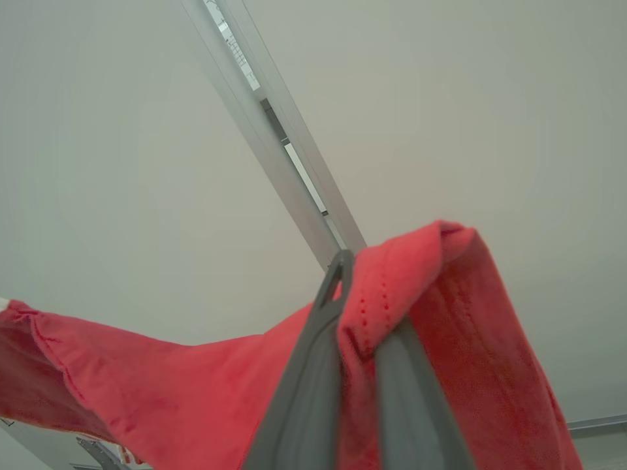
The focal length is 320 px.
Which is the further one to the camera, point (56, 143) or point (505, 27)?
point (56, 143)

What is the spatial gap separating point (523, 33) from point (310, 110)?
24.8 centimetres

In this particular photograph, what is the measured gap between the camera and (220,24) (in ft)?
1.313

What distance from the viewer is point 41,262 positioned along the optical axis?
66.0cm

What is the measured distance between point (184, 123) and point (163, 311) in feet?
1.130

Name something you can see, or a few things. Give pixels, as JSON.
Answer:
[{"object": "garment", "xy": [158, 392]}]

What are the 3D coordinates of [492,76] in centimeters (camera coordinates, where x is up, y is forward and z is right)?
(17.6, 33.3, 19.6)

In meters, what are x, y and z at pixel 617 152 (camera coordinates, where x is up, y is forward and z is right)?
(0.093, 0.322, 0.342)

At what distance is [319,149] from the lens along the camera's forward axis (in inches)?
16.61

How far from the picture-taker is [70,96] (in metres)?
0.498

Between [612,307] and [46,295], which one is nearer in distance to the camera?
[612,307]

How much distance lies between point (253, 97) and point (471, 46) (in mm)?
267

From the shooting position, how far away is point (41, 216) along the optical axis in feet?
2.006

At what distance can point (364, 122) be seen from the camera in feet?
1.285

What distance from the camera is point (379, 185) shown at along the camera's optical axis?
1.359 ft

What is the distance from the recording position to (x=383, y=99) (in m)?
0.376

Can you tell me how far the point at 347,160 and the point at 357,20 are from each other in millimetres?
157

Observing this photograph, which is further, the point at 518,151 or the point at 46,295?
the point at 46,295
